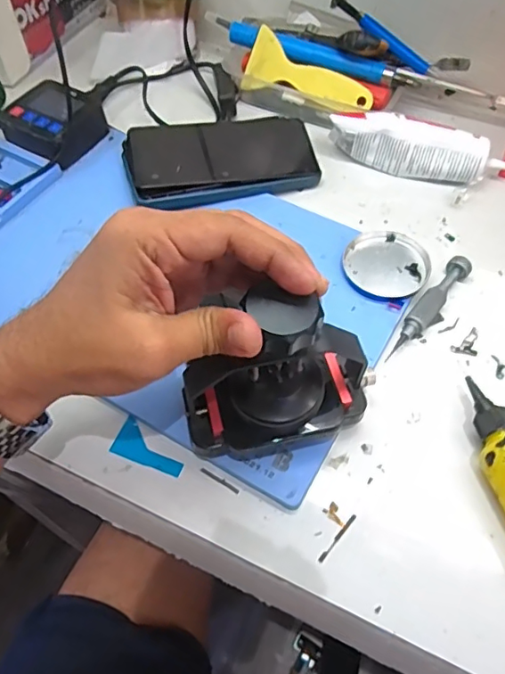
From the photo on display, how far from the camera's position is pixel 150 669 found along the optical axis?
1.416 ft

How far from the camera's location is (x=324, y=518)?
314 mm

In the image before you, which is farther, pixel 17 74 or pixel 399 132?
pixel 17 74

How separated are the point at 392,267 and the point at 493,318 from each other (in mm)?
82

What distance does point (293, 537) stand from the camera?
30.7cm

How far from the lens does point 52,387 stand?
245 mm

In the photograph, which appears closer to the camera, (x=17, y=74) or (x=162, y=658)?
(x=162, y=658)

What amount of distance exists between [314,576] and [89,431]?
0.540ft

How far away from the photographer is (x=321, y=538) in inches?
12.08

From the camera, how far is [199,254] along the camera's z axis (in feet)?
0.794

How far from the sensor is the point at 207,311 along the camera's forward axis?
0.255 m

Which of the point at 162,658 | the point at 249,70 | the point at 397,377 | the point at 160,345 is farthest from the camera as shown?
the point at 249,70

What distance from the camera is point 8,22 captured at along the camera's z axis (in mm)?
510

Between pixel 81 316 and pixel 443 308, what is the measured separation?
271 mm

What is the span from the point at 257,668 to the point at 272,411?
814 mm

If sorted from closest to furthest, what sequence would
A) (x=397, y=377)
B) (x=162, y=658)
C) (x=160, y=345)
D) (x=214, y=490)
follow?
(x=160, y=345)
(x=214, y=490)
(x=397, y=377)
(x=162, y=658)

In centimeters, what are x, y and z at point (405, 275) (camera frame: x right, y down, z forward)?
(11.5, -4.6, 39.9)

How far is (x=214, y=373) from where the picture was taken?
0.967ft

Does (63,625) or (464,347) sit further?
(63,625)

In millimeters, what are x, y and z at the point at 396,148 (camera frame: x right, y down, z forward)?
(124, -161, 458)

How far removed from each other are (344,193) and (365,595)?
317 mm

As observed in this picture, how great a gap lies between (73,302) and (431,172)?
0.347 meters

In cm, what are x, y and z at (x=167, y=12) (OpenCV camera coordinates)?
(-8.4, -32.1, 53.0)
